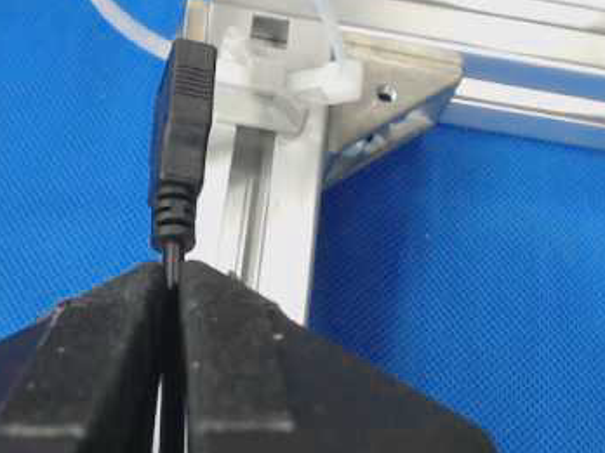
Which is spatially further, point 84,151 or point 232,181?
point 84,151

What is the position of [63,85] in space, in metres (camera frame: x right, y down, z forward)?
(-0.056, -0.033, 0.264)

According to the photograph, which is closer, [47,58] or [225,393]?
[225,393]

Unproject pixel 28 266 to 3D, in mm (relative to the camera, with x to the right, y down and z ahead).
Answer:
(-59, 9, 241)

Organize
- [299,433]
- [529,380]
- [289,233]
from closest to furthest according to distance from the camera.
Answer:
[299,433]
[289,233]
[529,380]

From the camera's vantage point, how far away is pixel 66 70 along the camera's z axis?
0.267 m

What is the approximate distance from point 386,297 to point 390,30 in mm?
58

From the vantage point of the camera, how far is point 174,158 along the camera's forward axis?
0.164m

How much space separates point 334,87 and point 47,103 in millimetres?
75

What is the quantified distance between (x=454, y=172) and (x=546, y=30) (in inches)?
1.50

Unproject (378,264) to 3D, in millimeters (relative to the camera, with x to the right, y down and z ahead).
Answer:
(17, 9, 253)

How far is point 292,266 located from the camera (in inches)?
8.65

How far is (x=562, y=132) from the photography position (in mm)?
269

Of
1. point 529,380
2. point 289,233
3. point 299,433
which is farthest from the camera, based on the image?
point 529,380

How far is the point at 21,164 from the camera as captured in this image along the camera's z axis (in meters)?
0.253

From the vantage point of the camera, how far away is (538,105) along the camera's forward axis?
0.262 m

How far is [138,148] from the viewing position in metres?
0.259

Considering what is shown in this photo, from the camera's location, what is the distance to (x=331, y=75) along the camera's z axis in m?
0.226

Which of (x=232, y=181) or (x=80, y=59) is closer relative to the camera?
(x=232, y=181)

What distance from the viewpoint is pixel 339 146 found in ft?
0.775

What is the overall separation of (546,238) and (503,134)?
0.094ft

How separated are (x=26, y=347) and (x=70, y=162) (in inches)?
6.03
